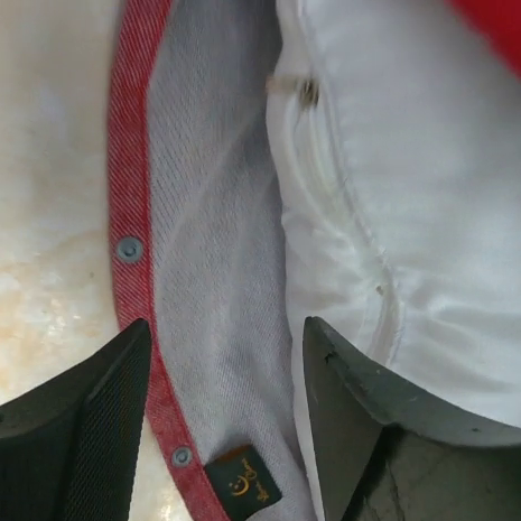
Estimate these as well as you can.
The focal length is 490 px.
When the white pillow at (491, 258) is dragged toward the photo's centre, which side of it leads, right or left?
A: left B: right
A
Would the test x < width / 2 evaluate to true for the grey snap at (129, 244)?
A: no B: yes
B
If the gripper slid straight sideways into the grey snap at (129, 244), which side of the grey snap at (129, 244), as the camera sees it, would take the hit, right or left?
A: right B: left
A
